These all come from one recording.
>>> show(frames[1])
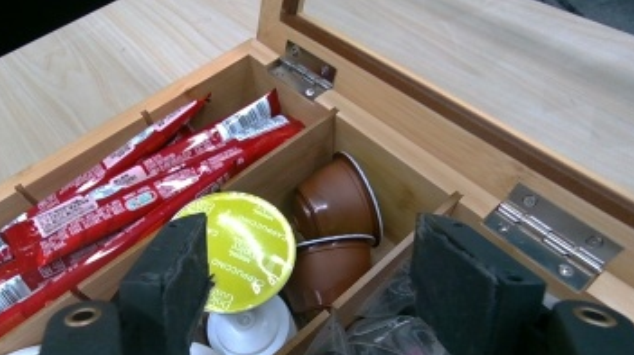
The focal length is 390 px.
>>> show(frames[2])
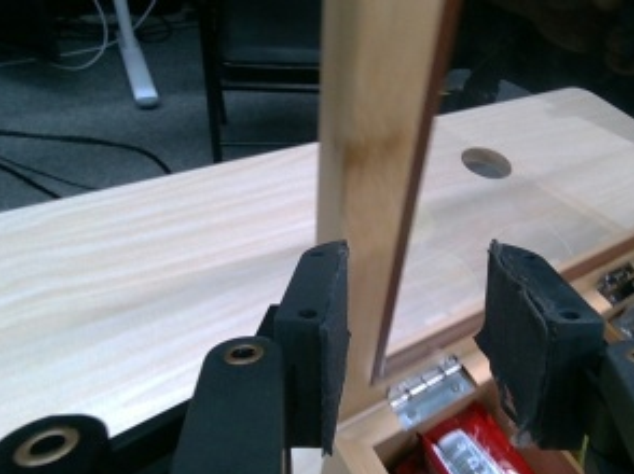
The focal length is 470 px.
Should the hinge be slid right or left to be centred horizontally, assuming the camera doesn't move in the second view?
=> Left.
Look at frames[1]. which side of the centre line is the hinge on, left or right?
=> Right.
